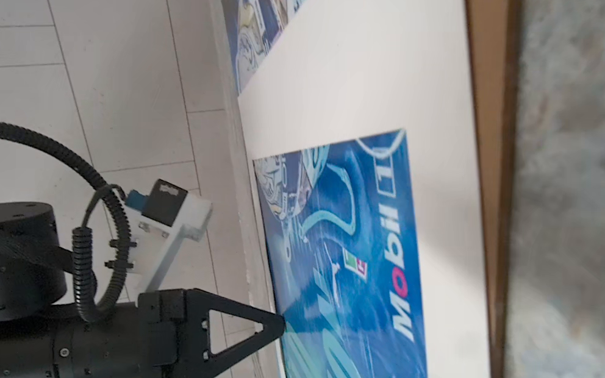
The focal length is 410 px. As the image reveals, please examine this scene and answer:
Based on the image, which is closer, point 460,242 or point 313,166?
point 460,242

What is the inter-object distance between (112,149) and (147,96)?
0.260 ft

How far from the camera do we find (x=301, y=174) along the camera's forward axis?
0.209m

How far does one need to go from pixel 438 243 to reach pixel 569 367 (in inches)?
1.52

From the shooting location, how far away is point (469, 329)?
8.9 cm

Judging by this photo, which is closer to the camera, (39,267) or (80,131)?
(39,267)

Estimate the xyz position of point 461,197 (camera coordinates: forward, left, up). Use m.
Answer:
(0.085, -0.035, -0.002)

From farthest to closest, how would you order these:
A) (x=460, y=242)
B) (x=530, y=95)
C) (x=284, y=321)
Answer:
(x=284, y=321) → (x=460, y=242) → (x=530, y=95)

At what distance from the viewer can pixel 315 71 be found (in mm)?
164

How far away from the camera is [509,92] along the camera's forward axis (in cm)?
6.9

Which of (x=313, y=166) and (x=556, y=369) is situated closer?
(x=556, y=369)

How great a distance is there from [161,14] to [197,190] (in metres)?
0.213

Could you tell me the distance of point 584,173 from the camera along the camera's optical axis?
2.25 inches

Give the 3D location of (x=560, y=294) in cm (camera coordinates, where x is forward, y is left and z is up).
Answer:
(6.4, -4.4, -1.7)

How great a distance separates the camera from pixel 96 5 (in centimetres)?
52.9

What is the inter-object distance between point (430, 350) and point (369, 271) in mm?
39

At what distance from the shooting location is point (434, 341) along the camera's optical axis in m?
0.105

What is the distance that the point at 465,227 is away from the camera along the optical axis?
0.086m

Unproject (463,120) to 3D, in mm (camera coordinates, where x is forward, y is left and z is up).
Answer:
(81, -33, 13)

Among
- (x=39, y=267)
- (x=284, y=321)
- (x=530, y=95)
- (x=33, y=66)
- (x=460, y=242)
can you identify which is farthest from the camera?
(x=33, y=66)

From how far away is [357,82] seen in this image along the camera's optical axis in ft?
0.419

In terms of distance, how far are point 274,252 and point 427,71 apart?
0.836 ft
